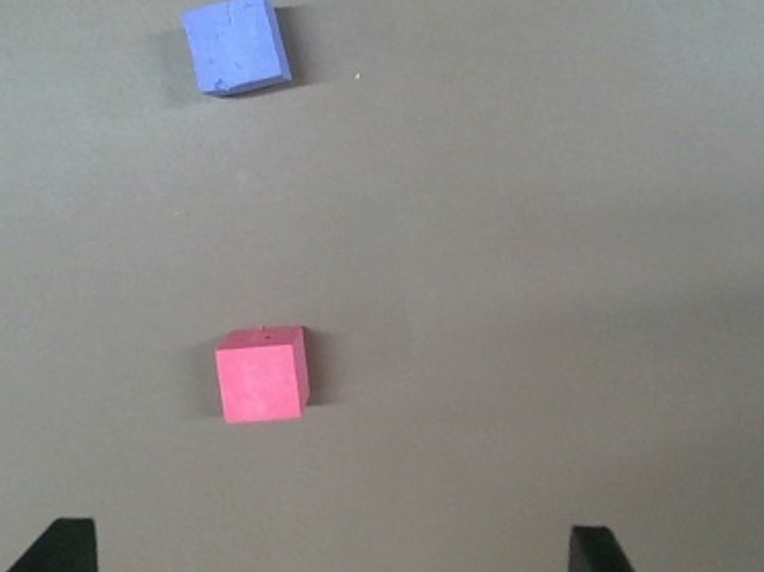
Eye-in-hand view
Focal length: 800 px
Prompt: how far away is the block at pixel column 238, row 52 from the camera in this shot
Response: 575 millimeters

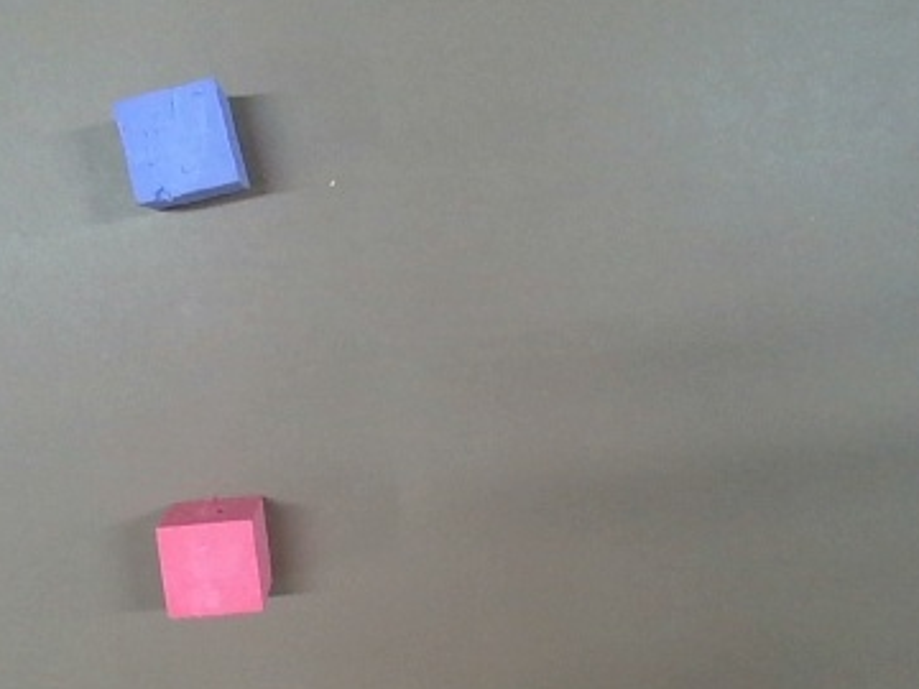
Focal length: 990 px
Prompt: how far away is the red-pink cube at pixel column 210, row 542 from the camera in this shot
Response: 605 millimeters

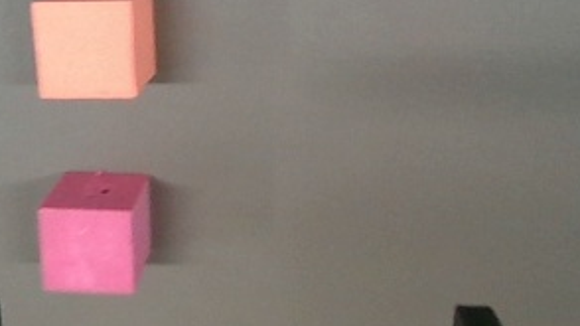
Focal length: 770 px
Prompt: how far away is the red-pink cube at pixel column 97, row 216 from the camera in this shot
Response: 487 millimeters

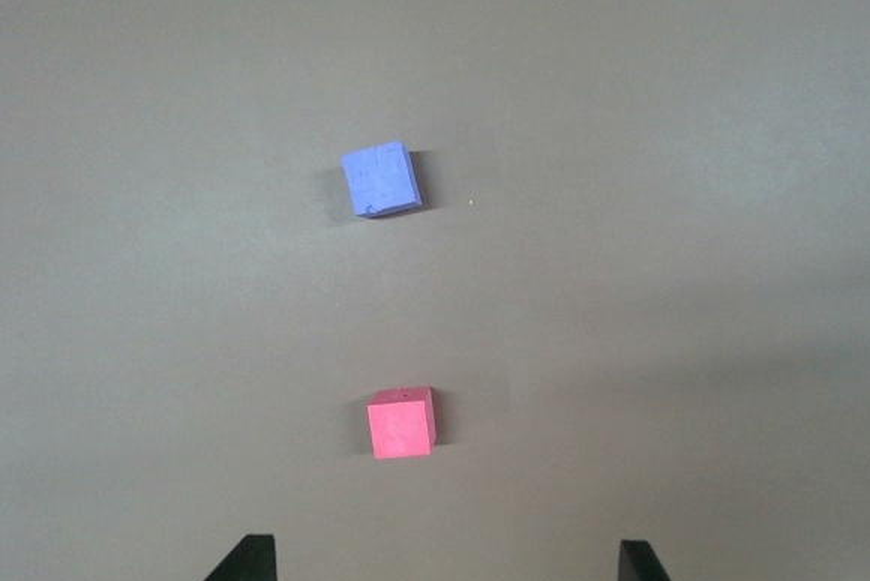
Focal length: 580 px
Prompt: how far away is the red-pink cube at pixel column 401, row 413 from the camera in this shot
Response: 605 millimeters

